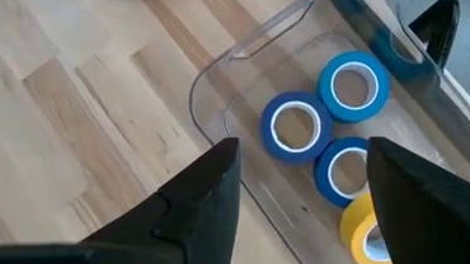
Operator: Which way should the camera pan to push the yellow roll seen at (369, 249) out of the frame as quickly as possible: right or left?
Robot: left
Operator: If the yellow roll seen at (369, 249) and the dark blue roll seen at (292, 100) were packed in a box in reverse order from how the photo shows them, which side would the dark blue roll seen at (292, 100) be on, left or right?
Robot: right
